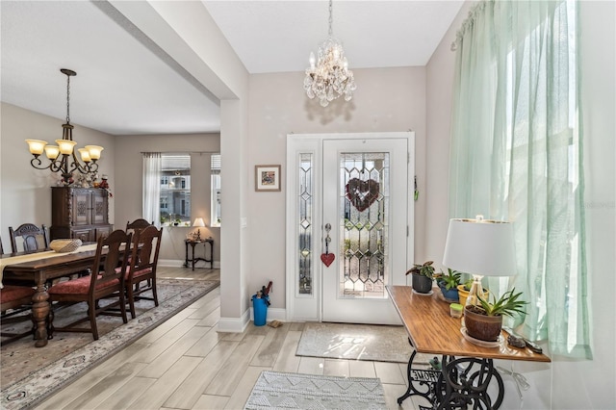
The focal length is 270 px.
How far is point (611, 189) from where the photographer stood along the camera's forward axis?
34.9 inches

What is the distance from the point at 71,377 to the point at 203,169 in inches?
172

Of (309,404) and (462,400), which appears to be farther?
(309,404)

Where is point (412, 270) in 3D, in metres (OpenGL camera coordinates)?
(0.78, -0.49, -2.01)

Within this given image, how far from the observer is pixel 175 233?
601 centimetres

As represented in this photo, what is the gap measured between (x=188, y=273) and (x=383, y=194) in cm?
430

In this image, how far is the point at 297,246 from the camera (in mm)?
3141

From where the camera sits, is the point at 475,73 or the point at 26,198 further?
the point at 26,198

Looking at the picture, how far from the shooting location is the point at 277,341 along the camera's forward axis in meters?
2.72

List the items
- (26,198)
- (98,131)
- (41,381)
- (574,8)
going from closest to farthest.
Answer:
(574,8)
(41,381)
(26,198)
(98,131)

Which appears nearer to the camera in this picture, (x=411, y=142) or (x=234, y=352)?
(x=234, y=352)

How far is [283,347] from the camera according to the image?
2.60 meters

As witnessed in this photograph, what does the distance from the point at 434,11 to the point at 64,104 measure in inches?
208

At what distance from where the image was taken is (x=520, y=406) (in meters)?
1.37

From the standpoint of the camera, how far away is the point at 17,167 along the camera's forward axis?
14.3 ft

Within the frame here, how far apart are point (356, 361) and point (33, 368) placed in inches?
108

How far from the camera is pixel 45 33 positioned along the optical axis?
245 centimetres

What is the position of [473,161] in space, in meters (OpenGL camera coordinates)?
(1.04, 0.28, -1.70)

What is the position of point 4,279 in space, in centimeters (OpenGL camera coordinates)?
(-304, -75, -269)

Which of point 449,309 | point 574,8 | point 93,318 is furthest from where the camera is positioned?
point 93,318

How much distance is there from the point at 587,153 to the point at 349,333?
8.32ft

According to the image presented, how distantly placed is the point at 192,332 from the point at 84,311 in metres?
1.76

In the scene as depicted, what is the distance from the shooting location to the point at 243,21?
2.30 m
